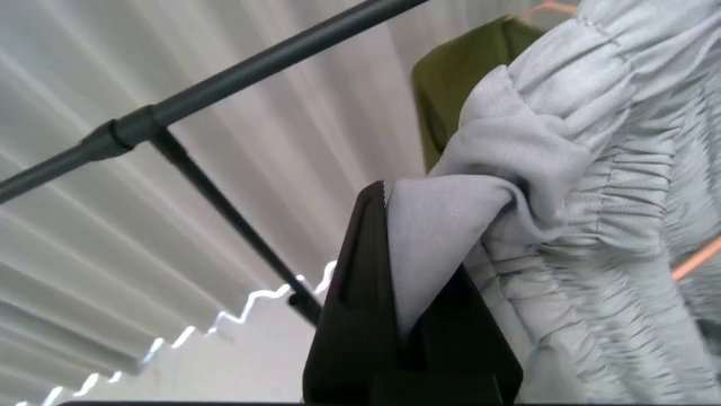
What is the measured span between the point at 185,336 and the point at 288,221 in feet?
2.612

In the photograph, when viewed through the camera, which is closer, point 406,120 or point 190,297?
point 406,120

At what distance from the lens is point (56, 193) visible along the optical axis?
1.054 metres

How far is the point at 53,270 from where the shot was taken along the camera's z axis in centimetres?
121.4

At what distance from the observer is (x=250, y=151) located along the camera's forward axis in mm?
1141

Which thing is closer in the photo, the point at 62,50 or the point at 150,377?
the point at 62,50

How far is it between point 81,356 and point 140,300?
43.6 cm

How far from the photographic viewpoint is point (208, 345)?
5.226 ft

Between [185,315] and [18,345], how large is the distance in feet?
1.991

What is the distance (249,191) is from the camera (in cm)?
122.2

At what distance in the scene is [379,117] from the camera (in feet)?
3.737

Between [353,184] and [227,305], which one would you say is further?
[227,305]

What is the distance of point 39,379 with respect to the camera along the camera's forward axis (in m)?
1.561

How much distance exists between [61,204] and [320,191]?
793 mm

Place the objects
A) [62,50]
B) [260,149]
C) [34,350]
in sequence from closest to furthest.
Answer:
[62,50], [260,149], [34,350]

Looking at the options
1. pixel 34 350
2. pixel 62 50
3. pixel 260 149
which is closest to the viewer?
pixel 62 50

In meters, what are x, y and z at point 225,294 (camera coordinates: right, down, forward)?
(-0.566, 0.378, 1.529)

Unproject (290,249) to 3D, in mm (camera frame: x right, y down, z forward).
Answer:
(-275, 175, 1431)

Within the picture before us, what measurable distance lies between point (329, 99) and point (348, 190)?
0.363 m

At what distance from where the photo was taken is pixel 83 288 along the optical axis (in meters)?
1.295

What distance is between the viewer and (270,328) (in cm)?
153.9

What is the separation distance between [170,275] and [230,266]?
8.55 inches

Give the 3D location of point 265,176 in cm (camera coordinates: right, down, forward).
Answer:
(-31.6, -9.5, 121.2)
